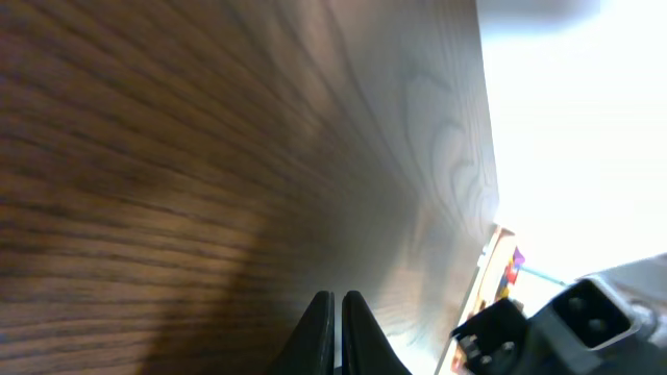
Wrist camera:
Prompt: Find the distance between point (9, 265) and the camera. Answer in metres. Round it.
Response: 0.07 m

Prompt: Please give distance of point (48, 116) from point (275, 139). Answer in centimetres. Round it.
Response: 7 cm

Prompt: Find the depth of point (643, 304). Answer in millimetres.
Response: 241 mm

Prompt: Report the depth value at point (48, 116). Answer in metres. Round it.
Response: 0.07 m

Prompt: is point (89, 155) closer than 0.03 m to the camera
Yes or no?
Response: no

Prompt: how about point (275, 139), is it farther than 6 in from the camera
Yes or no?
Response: no

